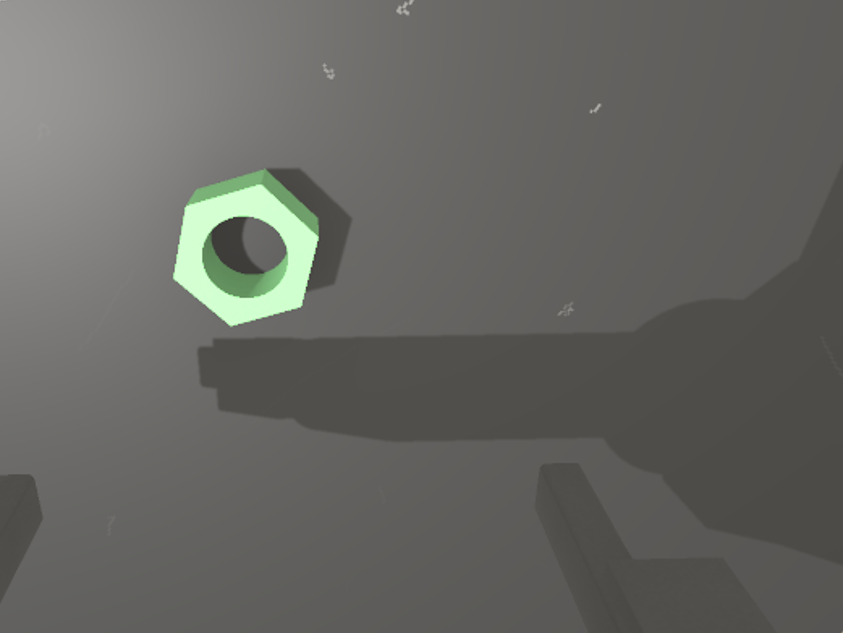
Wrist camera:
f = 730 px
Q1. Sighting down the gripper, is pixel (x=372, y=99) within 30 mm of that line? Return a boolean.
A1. False

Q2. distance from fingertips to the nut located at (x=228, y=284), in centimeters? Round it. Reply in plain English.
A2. Measured at the fingertips, my distance to the nut located at (x=228, y=284) is 6 cm.

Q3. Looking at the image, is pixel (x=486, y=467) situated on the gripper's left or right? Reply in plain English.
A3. With the gripper as reference, pixel (x=486, y=467) sits to the right.

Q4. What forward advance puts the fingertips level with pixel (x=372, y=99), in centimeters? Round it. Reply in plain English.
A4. Measured along the approach axis, the fingertips are short of pixel (x=372, y=99) by 6 cm.

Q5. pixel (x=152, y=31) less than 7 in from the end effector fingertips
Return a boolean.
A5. True

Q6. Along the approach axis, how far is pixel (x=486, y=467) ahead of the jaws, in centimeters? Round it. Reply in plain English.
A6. Ignoring sideways offset, pixel (x=486, y=467) is ahead of the fingertips along the gripper's axis by 6 cm.

